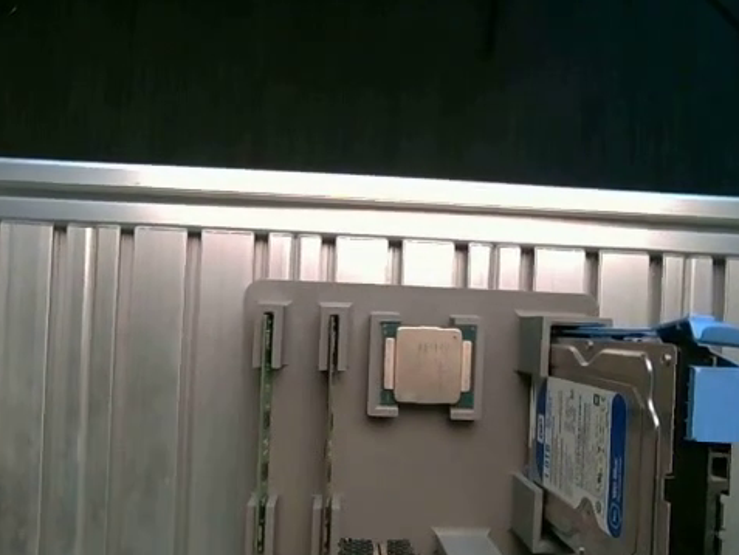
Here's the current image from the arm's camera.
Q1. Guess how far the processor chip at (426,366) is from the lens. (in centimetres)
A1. 34

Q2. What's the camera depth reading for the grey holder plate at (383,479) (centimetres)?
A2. 35

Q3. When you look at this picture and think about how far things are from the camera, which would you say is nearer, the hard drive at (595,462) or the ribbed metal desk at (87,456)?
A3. hard drive

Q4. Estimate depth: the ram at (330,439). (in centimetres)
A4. 34

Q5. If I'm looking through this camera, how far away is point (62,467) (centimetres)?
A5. 34

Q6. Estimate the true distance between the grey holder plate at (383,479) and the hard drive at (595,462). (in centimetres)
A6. 13

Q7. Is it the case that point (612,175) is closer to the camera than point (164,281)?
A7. no

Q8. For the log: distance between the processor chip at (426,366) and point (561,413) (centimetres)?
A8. 8

